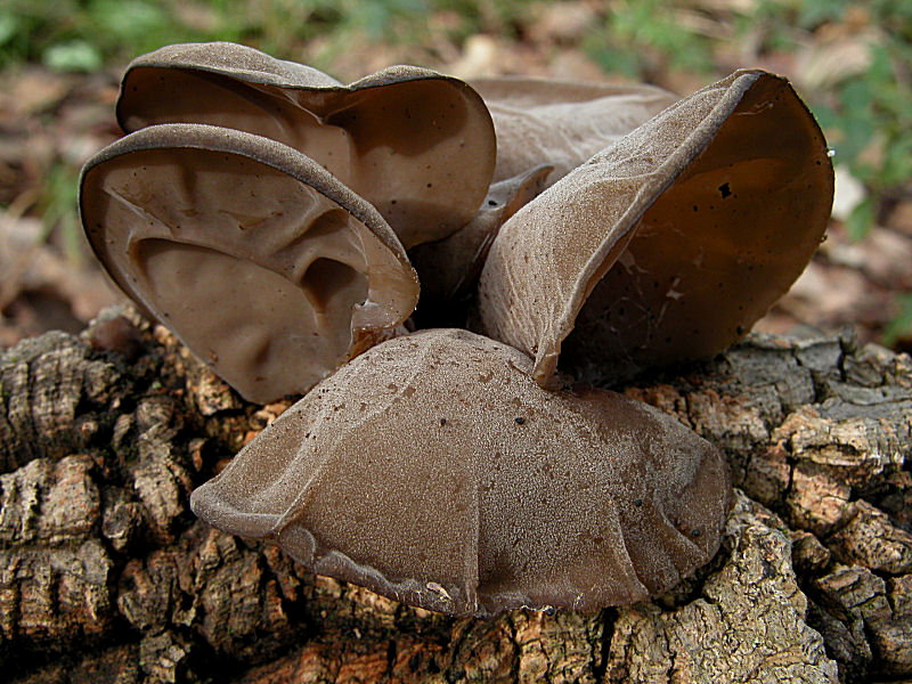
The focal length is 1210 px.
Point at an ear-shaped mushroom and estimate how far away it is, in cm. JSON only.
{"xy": [473, 485], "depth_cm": 13.2}
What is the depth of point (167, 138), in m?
0.13
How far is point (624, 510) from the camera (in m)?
0.14
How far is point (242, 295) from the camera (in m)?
0.15
